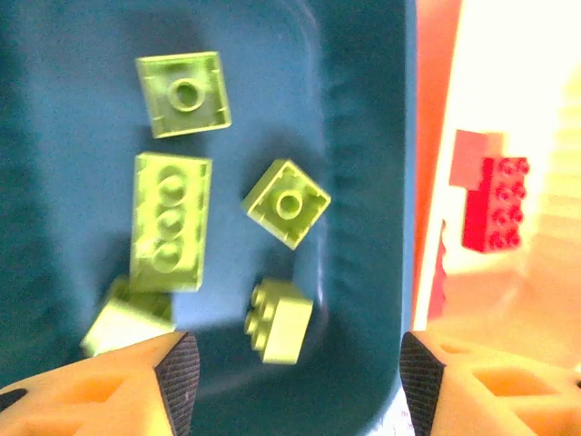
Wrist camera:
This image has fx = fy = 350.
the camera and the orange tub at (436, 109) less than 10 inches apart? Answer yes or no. Yes
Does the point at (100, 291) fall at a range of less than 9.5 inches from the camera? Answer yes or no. Yes
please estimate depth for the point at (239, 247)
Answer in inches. 7.6
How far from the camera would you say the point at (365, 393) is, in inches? 6.9
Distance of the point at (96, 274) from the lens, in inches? 6.7
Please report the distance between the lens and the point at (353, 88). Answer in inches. 6.7
